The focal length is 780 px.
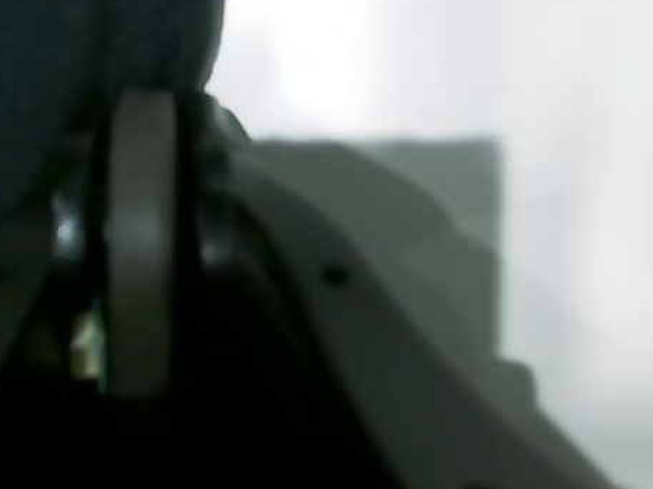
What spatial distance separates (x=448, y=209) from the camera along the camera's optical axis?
0.12 meters

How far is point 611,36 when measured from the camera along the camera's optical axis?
11.9cm

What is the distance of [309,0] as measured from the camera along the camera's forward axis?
4.67 inches

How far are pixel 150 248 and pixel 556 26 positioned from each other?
6.7 centimetres

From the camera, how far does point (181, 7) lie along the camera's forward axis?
4.44 inches

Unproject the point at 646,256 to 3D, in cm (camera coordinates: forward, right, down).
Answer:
(12.3, 4.4, 0.1)

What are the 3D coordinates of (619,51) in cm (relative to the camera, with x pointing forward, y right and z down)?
(11.9, 4.0, -2.7)

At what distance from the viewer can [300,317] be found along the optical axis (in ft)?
0.26

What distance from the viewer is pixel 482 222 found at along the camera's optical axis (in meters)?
0.12

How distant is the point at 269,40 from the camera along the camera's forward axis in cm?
11.9

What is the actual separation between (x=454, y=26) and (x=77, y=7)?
56 mm

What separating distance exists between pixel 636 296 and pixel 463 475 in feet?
0.23

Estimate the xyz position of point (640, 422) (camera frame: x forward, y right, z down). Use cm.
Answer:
(12.7, 4.4, 2.6)

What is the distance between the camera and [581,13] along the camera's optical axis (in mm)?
119

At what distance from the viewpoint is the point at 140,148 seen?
97mm
